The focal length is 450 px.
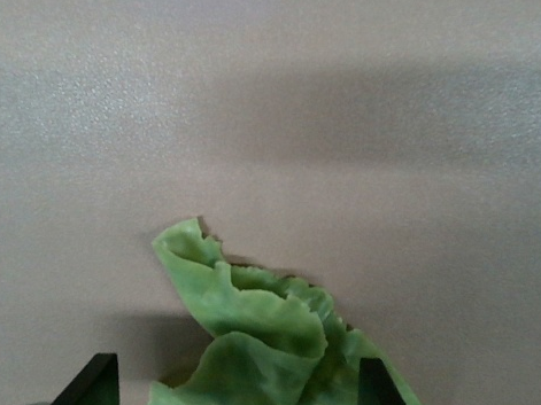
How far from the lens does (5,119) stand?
14.8 centimetres

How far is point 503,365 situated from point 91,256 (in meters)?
0.15

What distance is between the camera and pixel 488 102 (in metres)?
0.14

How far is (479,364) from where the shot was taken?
0.16 metres

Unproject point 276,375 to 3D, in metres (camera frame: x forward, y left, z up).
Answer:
(0.145, -0.002, -0.057)

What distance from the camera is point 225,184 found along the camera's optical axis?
150 millimetres

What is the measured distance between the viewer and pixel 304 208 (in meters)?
0.15

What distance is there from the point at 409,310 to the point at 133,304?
0.10 m

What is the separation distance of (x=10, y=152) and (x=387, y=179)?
5.02 inches

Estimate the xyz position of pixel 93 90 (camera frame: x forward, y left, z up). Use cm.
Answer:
(14.5, 5.8, 3.7)

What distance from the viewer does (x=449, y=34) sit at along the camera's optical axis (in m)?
0.14

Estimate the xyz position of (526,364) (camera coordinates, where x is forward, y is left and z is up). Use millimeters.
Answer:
(161, -94, -59)

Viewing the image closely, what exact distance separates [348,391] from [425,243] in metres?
0.06

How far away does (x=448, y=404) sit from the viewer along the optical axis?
165 mm

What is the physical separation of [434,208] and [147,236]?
0.10 metres

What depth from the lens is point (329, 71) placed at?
0.14 metres

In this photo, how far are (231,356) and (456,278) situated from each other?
0.271 ft

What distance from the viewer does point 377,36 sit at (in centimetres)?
14.0
